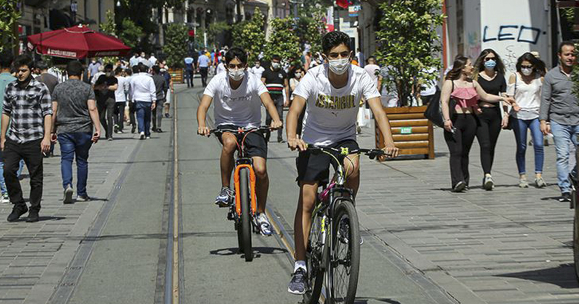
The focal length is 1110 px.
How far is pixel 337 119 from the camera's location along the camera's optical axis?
25.0 ft

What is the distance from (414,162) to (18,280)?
10937 mm

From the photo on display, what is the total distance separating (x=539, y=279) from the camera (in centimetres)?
844

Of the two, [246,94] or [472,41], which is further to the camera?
[472,41]

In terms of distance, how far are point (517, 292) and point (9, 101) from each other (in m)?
6.84

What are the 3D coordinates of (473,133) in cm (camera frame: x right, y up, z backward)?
(241, 24, -1464)

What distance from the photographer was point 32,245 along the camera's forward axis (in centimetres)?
1078

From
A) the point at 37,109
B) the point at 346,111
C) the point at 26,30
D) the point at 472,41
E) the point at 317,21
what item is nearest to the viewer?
the point at 346,111

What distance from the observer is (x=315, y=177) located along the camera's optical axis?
754cm

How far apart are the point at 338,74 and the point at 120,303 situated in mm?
2278

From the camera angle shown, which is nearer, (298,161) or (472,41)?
(298,161)

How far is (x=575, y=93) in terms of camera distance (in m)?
9.08

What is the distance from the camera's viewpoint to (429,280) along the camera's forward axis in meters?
8.49

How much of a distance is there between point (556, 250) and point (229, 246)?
2.97 metres

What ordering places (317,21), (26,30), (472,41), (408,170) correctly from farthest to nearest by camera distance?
(317,21), (26,30), (472,41), (408,170)

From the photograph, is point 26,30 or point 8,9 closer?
point 8,9

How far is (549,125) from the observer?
511 inches

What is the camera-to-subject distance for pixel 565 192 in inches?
512

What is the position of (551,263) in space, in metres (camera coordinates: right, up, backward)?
(2.13, -0.90, -9.09)

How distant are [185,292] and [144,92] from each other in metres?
19.1

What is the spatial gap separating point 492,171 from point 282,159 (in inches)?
179

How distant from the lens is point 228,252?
1009 centimetres

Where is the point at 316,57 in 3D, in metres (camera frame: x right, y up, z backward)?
(1.01, 3.48, -41.07)
